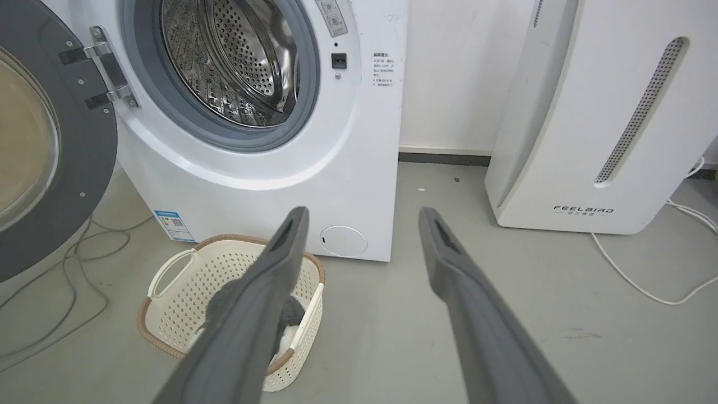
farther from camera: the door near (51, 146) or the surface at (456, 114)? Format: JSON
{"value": "surface at (456, 114)"}
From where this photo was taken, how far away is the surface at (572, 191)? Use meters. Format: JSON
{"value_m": 0.652}
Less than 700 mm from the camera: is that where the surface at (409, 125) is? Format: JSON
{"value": false}
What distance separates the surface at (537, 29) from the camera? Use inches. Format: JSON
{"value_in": 22.1}
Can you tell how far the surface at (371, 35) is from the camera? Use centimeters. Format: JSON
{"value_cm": 37.0}
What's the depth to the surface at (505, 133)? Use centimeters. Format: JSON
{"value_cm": 74.1}
